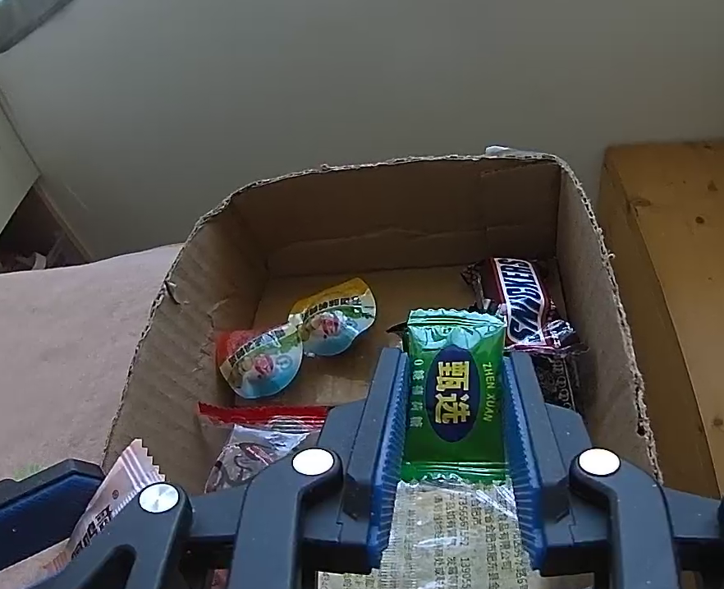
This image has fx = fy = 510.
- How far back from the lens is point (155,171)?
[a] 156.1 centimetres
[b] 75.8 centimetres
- b
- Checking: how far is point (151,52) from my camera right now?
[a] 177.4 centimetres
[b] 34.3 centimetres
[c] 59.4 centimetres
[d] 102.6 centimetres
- c
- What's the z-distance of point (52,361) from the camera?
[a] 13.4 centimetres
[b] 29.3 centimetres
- b
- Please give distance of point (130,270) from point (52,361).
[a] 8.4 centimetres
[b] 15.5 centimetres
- a
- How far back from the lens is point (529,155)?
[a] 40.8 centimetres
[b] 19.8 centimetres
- b
